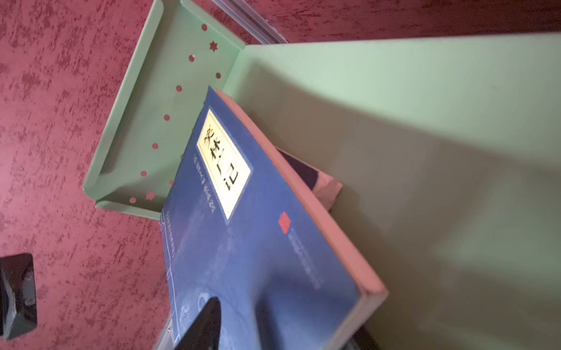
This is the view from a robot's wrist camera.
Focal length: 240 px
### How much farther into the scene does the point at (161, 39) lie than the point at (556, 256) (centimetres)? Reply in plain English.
It's 14.8 cm farther away.

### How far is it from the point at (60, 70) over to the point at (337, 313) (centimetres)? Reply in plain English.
Roughly 62.3 cm in a straight line.

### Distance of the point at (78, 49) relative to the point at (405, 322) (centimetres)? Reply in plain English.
Around 63.2 cm, point to point.

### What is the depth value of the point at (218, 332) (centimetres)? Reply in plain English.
Approximately 8.9 cm.

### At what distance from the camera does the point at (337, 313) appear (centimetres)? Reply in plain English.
The depth is 6.7 cm.

